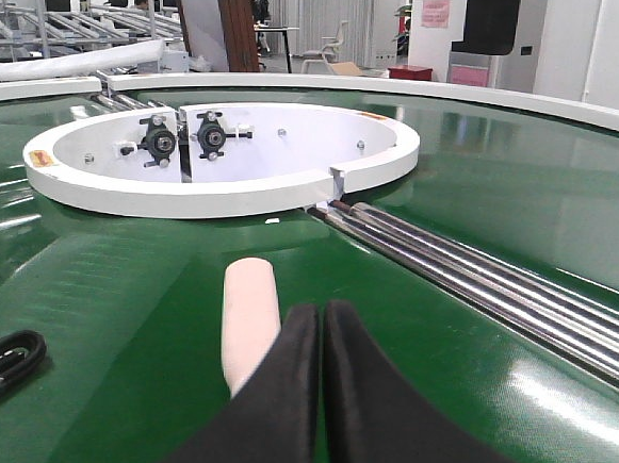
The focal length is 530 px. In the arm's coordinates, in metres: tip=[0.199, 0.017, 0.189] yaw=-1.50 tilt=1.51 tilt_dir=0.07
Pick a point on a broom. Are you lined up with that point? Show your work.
Broom: pixel (250, 310)
Going straight down, the gripper lands: below the image
Offset right in the image: about -0.038 m
Offset up in the image: about 0.205 m
Image right, in the arm's axes = (cos(yaw), sin(yaw)) = (cos(-1.50), sin(-1.50)) = (0.071, -0.997)
Image up, in the arm's axes = (-sin(yaw), cos(yaw)) = (0.997, 0.071)
Move = offset right * image right + offset up * image up = -0.038 * (0.071, -0.997) + 0.205 * (0.997, 0.071) = (0.202, 0.052) m
Goal = tip + move = (0.199, 0.017) + (0.202, 0.052) = (0.401, 0.069) m
Length of the move = sqrt(0.202^2 + 0.052^2) = 0.209 m
Lined up (within 0.02 m)? 0.209 >= 0.02, so no
